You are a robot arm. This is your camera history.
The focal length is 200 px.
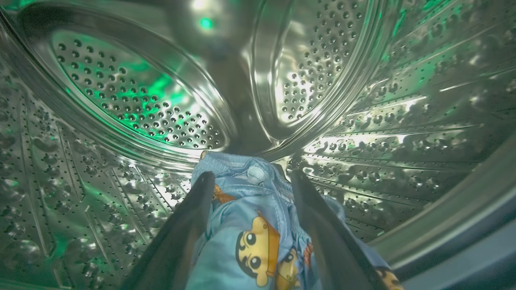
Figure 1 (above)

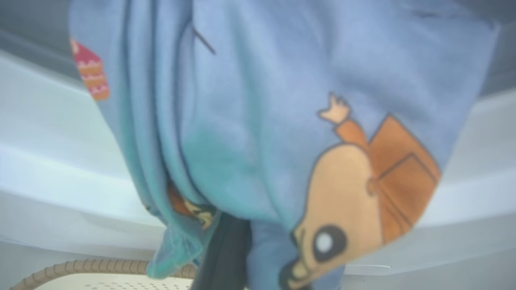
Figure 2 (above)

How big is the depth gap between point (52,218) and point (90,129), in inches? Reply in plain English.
From the viewpoint, point (52,218) is farther than point (90,129) by approximately 1.5 inches.
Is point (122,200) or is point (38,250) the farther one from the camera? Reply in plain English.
Of the pair point (122,200) and point (38,250), the one farther out is point (38,250).
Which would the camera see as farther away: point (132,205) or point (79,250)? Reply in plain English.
Of the two, point (132,205) and point (79,250), the farther is point (79,250).
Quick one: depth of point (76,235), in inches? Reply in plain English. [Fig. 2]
The picture puts point (76,235) at a depth of 6.7 inches.
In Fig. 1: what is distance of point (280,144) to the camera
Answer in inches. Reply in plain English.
The picture puts point (280,144) at a depth of 13.3 inches.
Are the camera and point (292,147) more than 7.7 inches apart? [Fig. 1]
yes
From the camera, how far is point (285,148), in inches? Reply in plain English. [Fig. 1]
The camera is separated from point (285,148) by 13.3 inches.
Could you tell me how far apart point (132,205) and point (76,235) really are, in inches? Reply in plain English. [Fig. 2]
Point (132,205) and point (76,235) sit about 3.5 inches from each other.
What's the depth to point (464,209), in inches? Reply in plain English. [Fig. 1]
Seen from the camera, point (464,209) lies at a depth of 4.2 inches.
